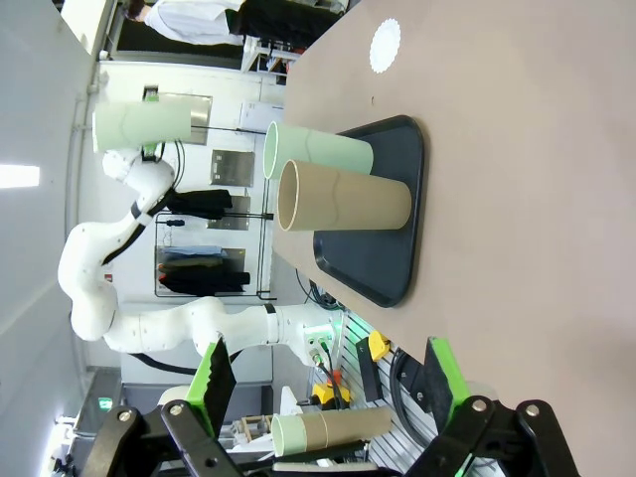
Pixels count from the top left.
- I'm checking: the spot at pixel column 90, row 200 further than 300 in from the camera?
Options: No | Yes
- No
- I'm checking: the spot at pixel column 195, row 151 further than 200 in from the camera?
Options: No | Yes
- No
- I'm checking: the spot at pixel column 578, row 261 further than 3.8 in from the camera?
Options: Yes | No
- Yes
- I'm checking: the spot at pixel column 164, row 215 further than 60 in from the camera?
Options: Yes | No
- Yes
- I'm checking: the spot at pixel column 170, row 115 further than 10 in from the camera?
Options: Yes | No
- Yes
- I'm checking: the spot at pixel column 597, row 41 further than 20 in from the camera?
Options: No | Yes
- No
